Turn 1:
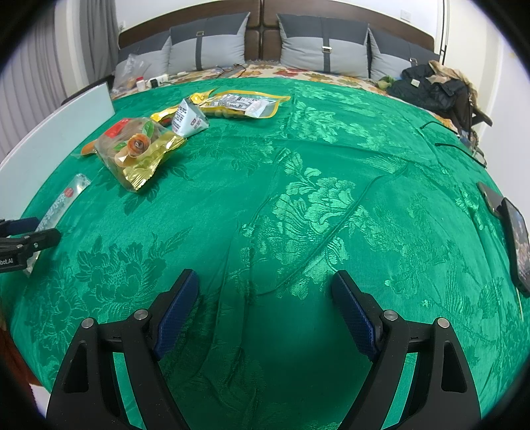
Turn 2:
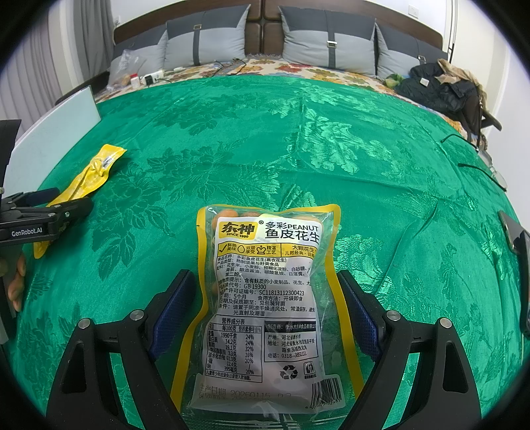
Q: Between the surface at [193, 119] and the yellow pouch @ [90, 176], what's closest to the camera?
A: the yellow pouch @ [90, 176]
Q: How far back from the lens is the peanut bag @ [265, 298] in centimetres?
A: 9.0 cm
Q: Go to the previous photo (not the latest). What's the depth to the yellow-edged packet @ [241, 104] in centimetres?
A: 25.6 cm
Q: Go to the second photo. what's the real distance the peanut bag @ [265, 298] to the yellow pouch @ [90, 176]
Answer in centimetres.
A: 24.0 cm
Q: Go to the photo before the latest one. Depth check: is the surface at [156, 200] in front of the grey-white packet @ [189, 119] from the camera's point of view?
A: yes
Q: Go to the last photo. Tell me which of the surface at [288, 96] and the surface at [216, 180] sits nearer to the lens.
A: the surface at [216, 180]
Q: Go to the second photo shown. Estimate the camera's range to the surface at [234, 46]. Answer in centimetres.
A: 86.8 cm
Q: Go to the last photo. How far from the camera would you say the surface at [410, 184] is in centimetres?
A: 17.1 cm
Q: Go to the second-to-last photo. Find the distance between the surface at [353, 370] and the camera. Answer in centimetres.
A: 8.1 cm
